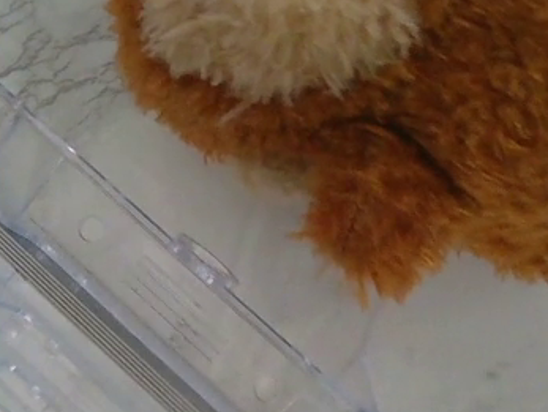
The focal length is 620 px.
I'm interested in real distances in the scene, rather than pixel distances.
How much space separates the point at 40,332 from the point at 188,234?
0.225 ft

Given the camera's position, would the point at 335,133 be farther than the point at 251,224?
No

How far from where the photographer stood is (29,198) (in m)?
0.235

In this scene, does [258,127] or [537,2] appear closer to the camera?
[537,2]

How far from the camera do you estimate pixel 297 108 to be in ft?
0.505

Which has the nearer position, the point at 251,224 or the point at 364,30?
the point at 364,30

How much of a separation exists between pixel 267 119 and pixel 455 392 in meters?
0.121

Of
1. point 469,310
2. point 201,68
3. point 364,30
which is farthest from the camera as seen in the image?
point 469,310

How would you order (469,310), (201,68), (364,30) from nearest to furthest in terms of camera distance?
(364,30) < (201,68) < (469,310)

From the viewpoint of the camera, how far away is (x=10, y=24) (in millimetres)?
243

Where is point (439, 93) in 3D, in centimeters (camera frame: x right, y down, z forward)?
(3.8, -2.5, 14.7)

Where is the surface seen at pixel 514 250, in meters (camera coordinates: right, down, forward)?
(0.062, 0.012, 0.163)

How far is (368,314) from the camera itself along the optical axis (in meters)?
0.218

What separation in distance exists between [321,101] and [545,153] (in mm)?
52

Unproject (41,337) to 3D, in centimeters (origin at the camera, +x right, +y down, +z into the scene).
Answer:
(-8.8, 5.0, 22.9)

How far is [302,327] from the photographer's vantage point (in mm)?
220

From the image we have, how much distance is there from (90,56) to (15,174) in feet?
0.175

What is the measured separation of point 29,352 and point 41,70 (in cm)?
10.8

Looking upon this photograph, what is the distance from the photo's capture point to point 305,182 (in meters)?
0.171

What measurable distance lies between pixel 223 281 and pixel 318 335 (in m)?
0.039

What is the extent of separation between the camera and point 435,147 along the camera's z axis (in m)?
0.151

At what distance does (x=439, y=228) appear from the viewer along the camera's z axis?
15.3cm

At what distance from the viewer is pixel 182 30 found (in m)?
0.154
